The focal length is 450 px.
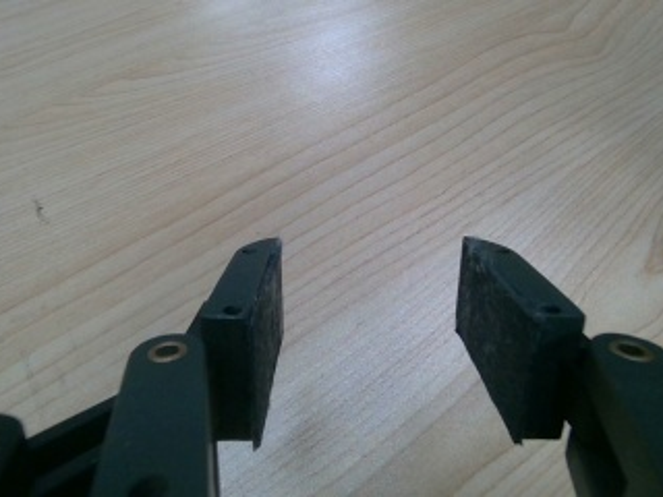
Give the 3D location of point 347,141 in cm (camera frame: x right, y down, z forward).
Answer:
(0.7, -5.0, 21.0)

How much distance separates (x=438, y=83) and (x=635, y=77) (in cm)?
10.2

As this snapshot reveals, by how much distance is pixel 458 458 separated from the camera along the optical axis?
0.14 m

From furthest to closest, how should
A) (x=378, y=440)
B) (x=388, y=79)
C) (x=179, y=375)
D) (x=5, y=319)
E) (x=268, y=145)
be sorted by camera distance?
(x=388, y=79) > (x=268, y=145) > (x=5, y=319) > (x=378, y=440) > (x=179, y=375)

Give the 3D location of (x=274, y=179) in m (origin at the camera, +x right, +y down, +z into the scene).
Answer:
(-0.025, -0.031, 0.199)

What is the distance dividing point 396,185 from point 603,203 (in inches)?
3.42

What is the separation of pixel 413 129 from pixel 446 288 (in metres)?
0.09

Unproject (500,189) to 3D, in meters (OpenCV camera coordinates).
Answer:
(0.073, -0.025, 0.194)

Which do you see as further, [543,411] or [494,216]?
[494,216]

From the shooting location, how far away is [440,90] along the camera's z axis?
230 millimetres

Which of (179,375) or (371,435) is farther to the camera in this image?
(371,435)

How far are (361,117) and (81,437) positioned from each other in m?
0.19

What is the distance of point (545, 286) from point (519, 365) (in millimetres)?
15

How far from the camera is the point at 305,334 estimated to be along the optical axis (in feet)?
0.52

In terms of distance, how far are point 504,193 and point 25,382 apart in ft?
0.64

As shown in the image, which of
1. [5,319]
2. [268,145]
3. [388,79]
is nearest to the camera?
[5,319]

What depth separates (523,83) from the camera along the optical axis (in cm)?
23.2

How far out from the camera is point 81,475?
0.203 ft

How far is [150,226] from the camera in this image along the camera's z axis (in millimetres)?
185

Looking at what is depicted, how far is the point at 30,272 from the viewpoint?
0.571 feet

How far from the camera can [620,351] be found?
6.8cm

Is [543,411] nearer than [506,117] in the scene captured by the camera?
Yes

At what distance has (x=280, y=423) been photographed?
143mm
